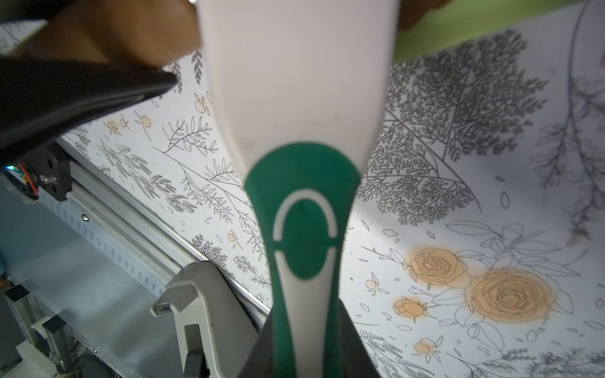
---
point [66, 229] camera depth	11.3 in
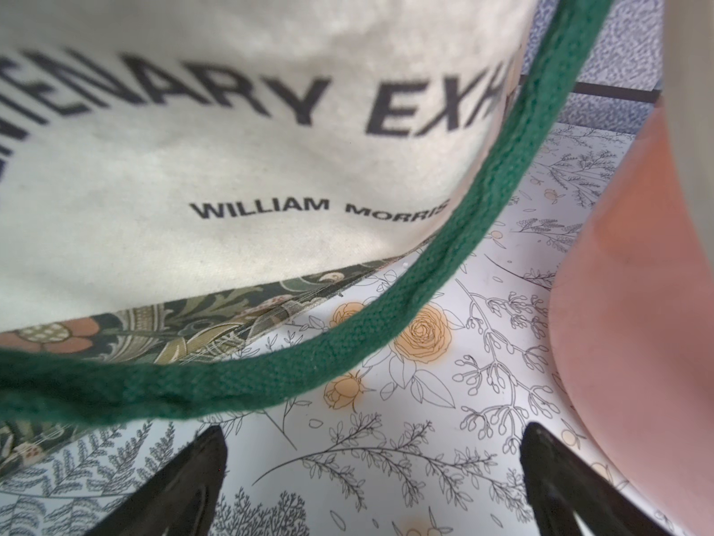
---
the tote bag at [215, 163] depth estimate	2.8 in
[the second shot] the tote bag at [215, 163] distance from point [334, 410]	5.1 in
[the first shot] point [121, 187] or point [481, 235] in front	Point [481, 235]
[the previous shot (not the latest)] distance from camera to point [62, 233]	11.7 in
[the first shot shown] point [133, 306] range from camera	12.4 in
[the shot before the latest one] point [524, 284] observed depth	4.6 in
